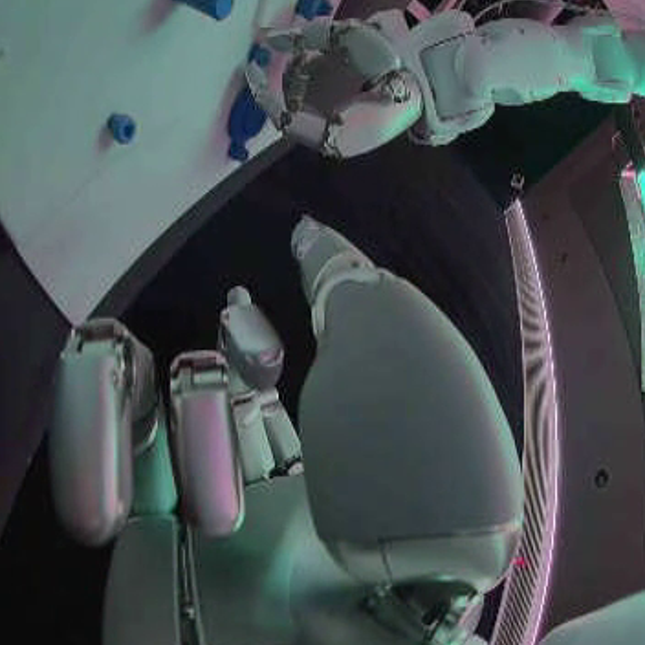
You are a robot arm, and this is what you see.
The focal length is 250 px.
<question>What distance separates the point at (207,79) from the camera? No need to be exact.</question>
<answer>0.15 meters</answer>
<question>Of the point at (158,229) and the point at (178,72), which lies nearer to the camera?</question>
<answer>The point at (178,72)</answer>
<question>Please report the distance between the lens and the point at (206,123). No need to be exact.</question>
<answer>0.19 meters</answer>
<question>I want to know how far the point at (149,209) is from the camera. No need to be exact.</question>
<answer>0.19 meters</answer>
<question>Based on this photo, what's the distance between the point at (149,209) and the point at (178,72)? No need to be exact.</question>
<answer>0.11 meters</answer>
